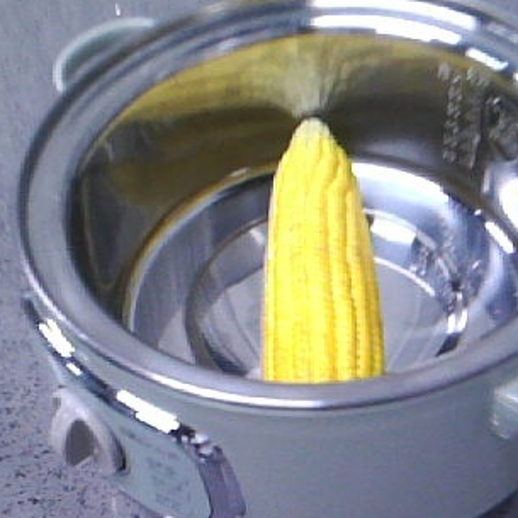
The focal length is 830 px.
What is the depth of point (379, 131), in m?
0.42
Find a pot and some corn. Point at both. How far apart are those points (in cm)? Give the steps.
Pot: at (476, 131), depth: about 38.7 cm
Corn: at (321, 296), depth: about 34.2 cm
Difference in the image plane: about 10.8 cm
Depth difference = 38.7 - 34.2 = 4.5 cm
Distance = sqrt(difference in the image plane^2 + depth difference^2) = sqrt(10.8^2 + 4.5^2) = 11.7 cm
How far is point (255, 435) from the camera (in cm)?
27.1
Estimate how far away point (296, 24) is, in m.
0.39
